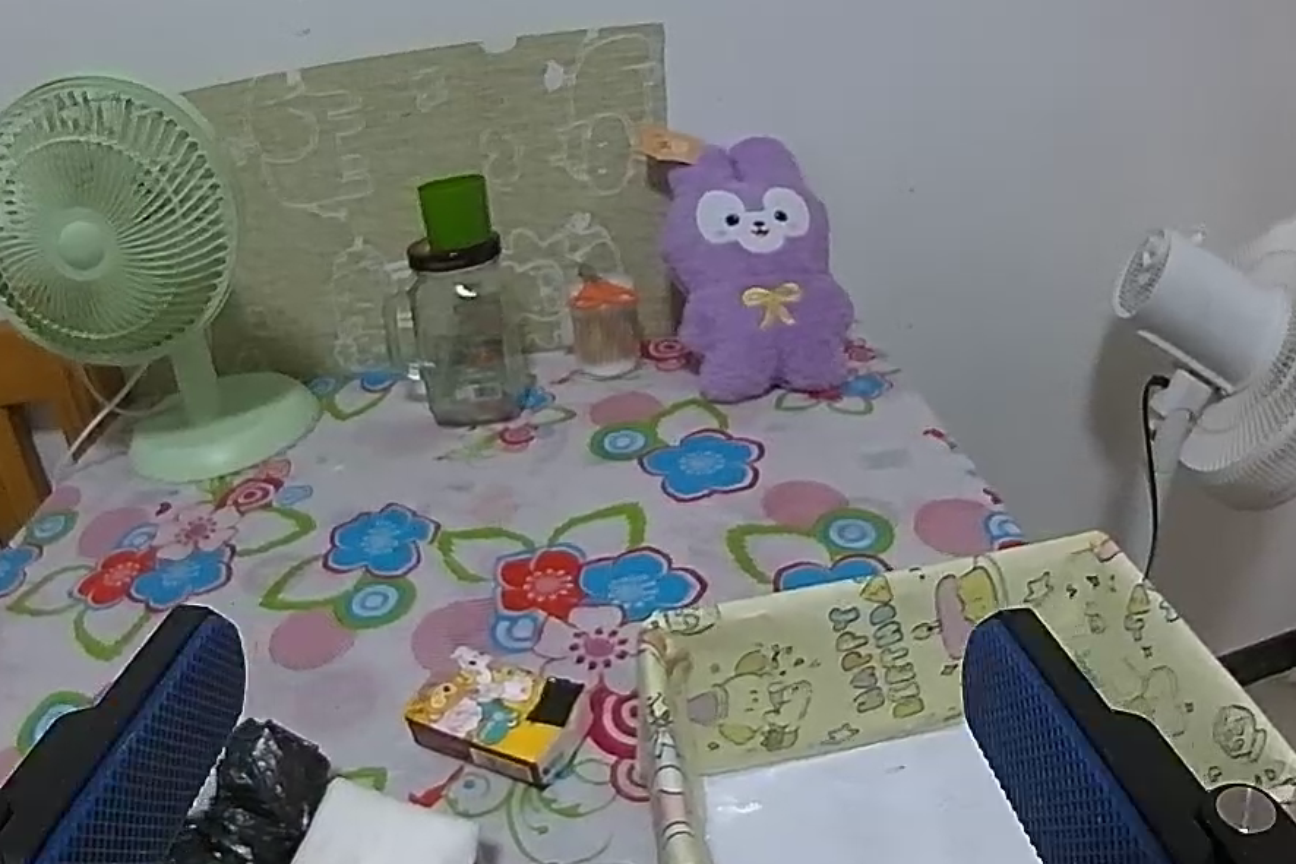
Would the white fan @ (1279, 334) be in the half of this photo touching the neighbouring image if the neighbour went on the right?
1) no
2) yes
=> 2
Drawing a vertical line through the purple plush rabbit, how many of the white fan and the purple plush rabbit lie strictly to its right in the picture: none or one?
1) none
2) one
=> 2
